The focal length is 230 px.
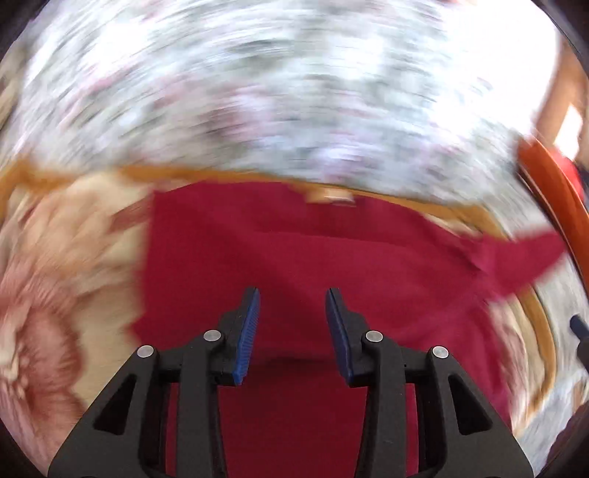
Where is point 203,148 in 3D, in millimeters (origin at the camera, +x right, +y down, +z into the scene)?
(-121, -126, 275)

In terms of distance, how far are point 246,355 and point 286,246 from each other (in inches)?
5.57

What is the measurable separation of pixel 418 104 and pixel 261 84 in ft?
0.876

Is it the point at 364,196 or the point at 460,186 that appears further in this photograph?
the point at 460,186

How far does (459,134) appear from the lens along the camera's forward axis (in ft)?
1.072

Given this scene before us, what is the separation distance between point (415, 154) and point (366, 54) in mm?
190

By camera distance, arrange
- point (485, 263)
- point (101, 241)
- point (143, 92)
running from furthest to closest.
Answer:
point (485, 263) > point (143, 92) > point (101, 241)

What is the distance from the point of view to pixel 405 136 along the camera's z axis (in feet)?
1.030

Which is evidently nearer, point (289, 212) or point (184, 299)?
point (184, 299)

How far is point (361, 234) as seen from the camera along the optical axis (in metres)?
0.261

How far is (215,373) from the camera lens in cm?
6.3

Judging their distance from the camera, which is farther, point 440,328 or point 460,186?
point 460,186

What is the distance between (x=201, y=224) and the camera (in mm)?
204

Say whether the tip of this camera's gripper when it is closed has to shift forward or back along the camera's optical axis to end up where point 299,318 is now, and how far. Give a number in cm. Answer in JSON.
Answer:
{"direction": "forward", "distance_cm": 3.6}

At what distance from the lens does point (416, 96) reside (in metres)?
0.289

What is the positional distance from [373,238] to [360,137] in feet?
0.522

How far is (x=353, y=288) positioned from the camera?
0.200 m

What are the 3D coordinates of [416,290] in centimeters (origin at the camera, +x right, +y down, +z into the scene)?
(13.4, 5.4, 21.4)

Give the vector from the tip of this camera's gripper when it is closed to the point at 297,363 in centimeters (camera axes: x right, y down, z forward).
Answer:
(0.4, 5.0, 1.0)

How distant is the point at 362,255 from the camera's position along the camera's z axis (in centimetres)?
23.4

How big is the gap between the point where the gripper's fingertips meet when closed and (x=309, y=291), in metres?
0.059

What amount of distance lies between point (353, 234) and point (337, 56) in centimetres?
26.3

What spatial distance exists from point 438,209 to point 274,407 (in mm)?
446

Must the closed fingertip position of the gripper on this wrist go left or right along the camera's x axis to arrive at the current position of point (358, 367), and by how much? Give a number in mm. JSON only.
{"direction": "right", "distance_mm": 23}

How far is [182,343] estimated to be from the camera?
0.127 m

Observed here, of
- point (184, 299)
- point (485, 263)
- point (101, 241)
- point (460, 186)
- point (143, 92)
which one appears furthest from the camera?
point (460, 186)

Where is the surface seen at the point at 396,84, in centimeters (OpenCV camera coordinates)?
(17.1, -25.6, 27.7)
